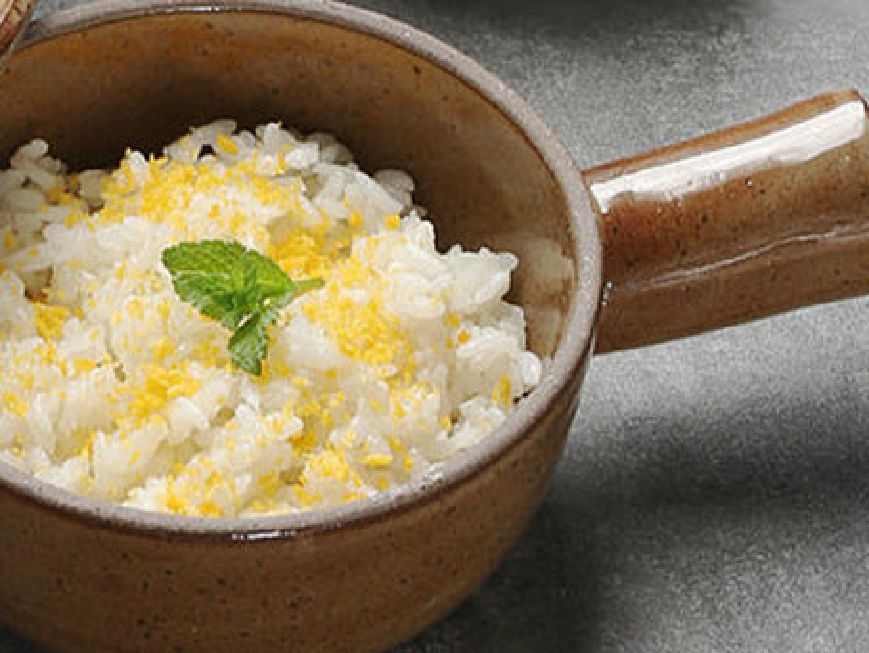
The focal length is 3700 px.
Can you tell how far the pot rim at 332,514 is from the camera?
[1] 345mm
[2] 1371mm
[3] 687mm
[4] 2734mm
3
What's the distance between the green mint leaf at 234,292 and the cooked white rice at 165,368?
[1] 20mm
[2] 63mm
[3] 112mm
[4] 36mm
1
